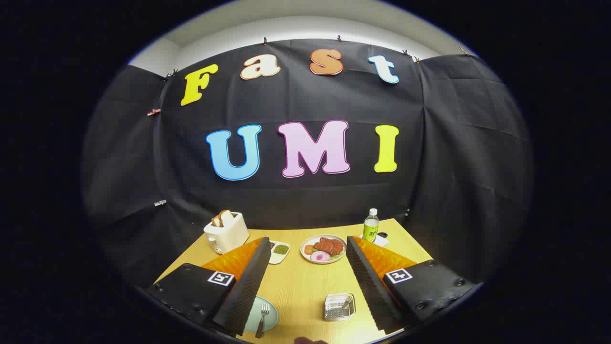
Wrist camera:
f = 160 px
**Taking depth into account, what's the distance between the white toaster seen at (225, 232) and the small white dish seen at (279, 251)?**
10.3 inches.

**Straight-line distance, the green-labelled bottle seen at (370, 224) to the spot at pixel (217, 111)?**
42.3 inches.

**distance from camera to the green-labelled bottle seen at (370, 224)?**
22.6 inches.

